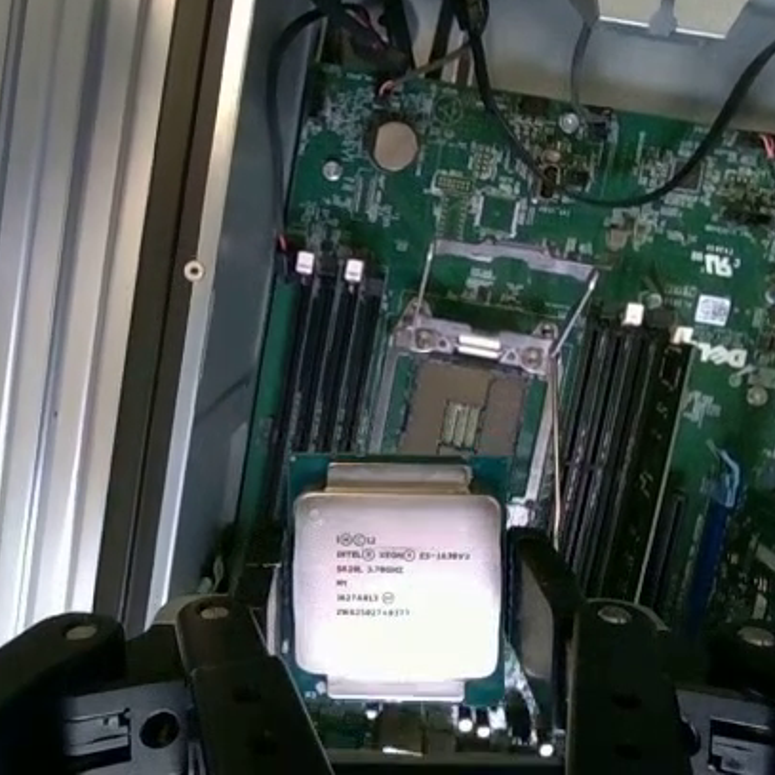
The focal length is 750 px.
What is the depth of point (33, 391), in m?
0.371
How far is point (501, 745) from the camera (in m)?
0.334
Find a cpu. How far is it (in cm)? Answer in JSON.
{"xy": [395, 585], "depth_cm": 13.8}
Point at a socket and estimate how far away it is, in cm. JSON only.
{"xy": [467, 406], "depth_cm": 32.2}
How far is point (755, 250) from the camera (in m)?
0.311
